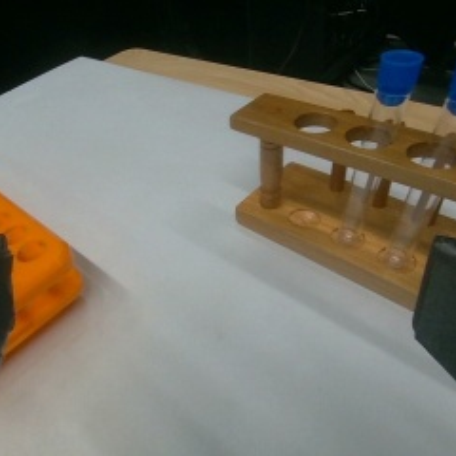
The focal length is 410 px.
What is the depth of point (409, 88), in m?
0.175
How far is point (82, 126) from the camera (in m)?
0.452
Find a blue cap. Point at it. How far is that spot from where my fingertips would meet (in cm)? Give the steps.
Where the fingertips would meet: at (203, 251), depth ≈ 11.2 cm
Blue cap: at (401, 61), depth ≈ 17.6 cm
Forward = object depth − fingertip depth = 17.6 − 11.2 = 6.4 cm
Right of the fingertips ≈ 9.1 cm
Down from the fingertips ≈ -7.8 cm
Straight-line distance = √(forward² + right² + down²) = √(6.4² + 9.1² + (-7.8)²) = 13.6 cm
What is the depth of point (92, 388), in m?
0.221
